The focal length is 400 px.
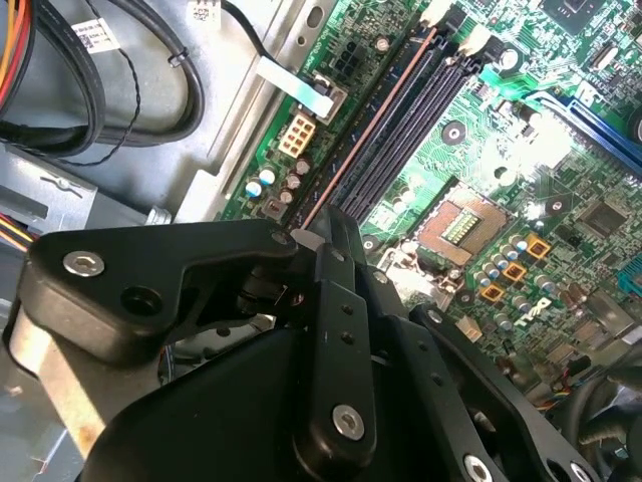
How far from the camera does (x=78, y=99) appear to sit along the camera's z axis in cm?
19.9

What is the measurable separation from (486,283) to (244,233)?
181 millimetres

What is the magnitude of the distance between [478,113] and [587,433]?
0.572ft

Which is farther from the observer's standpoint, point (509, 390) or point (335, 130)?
point (335, 130)

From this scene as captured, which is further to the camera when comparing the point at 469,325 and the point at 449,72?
the point at 469,325

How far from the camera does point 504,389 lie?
0.312 feet

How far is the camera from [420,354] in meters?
0.087

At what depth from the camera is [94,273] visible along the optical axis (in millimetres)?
68

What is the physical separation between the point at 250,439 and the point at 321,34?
16.8cm

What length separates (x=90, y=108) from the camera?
0.173m

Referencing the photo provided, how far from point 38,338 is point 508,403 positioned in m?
0.096

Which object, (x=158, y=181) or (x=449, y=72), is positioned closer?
(x=449, y=72)

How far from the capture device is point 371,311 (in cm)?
10.7

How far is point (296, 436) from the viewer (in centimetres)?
6.3

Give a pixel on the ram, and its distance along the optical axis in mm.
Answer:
(372, 121), 163 mm

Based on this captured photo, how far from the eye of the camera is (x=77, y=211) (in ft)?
0.558

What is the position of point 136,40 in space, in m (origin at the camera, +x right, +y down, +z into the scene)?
(-0.087, -0.095, 0.187)

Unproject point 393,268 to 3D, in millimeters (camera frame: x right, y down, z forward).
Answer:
(43, 16, 231)
